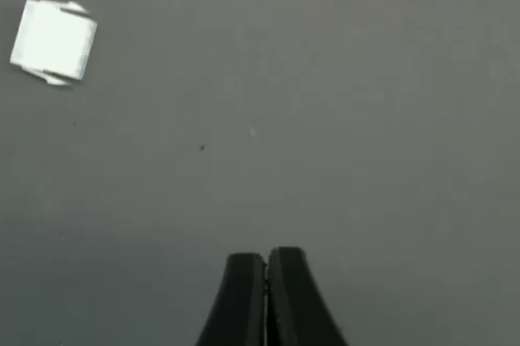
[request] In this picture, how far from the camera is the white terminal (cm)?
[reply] Estimated at 23.5 cm.
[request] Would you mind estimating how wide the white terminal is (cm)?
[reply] 2.7 cm, roughly.
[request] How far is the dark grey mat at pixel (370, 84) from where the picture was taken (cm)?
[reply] Looks like 24.1 cm.
